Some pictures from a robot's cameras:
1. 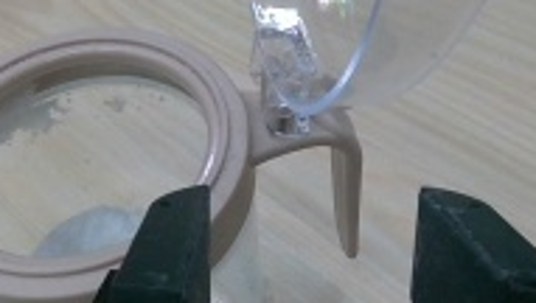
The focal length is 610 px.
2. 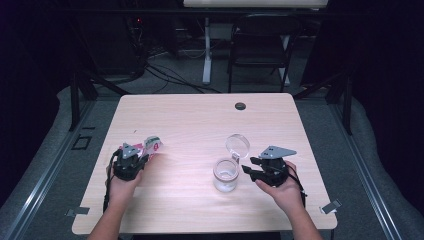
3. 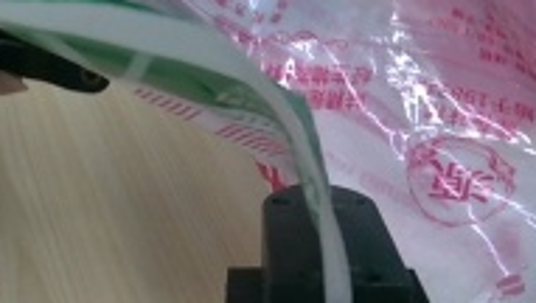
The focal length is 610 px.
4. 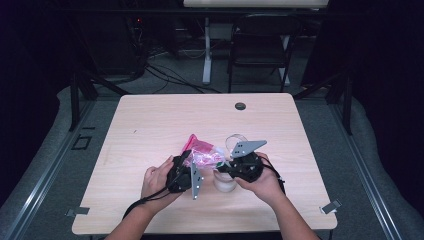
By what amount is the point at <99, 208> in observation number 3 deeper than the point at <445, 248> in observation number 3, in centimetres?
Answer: The point at <99, 208> in observation number 3 is 13.3 centimetres farther back.
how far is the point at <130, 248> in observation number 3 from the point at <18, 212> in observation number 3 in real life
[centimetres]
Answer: Roughly 5.9 centimetres.
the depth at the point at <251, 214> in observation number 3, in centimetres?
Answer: 26.9 centimetres or so.
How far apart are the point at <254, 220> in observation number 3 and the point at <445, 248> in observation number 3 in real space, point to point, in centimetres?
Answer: 13.4 centimetres or so.
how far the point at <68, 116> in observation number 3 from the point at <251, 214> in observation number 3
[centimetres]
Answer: About 11.4 centimetres.
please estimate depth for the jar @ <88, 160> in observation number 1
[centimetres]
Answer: About 17.9 centimetres.
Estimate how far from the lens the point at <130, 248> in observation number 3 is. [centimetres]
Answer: 26.0 centimetres or so.
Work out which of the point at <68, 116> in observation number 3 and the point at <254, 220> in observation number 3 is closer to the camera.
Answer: The point at <254, 220> in observation number 3 is closer to the camera.
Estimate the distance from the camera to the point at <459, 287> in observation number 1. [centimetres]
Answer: Roughly 8.4 centimetres from the viewpoint.
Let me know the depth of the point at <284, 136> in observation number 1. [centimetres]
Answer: The depth is 14.4 centimetres.
